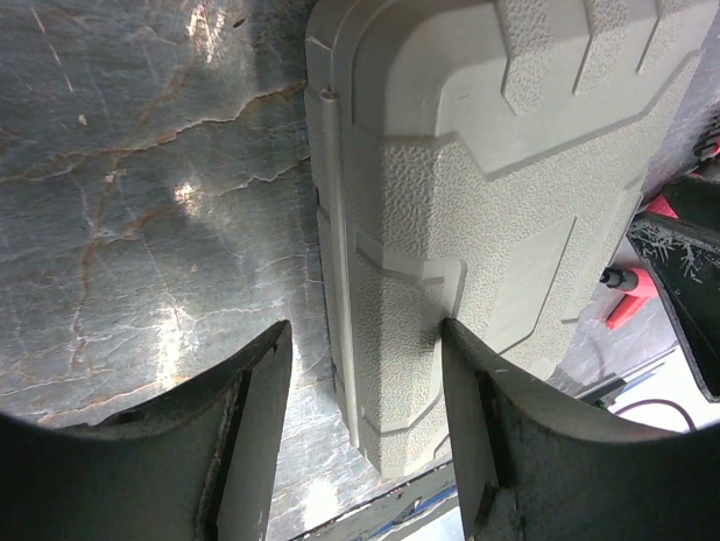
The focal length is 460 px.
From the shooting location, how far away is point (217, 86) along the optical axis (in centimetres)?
11.1

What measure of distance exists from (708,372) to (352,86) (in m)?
0.191

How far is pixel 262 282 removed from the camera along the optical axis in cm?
15.6

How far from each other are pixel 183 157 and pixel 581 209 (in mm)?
122

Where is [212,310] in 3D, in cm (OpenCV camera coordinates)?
(-4.9, 1.3, 15.2)

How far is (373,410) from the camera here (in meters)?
0.166

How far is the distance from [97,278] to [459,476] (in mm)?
108

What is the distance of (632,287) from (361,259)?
305mm

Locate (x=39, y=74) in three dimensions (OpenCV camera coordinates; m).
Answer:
(-0.064, -0.039, 0.091)

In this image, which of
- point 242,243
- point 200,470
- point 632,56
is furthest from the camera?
point 242,243

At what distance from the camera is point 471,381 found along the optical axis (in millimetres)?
100

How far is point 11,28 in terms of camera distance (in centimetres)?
8.5

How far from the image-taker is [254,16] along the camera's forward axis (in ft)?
0.349

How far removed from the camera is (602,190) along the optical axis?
5.80 inches

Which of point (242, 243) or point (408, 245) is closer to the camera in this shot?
point (408, 245)

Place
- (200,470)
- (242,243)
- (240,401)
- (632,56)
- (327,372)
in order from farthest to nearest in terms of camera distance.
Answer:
(327,372), (242,243), (632,56), (240,401), (200,470)

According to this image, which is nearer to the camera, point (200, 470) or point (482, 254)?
point (200, 470)

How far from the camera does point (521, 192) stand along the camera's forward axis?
4.81 inches

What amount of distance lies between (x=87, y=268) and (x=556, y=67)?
0.125 m

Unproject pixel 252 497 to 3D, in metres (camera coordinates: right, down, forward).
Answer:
(-0.023, 0.048, 0.097)

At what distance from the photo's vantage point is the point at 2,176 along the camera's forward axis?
0.098 metres

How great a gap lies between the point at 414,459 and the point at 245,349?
0.111 meters

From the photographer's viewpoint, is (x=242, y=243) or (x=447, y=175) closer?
(x=447, y=175)
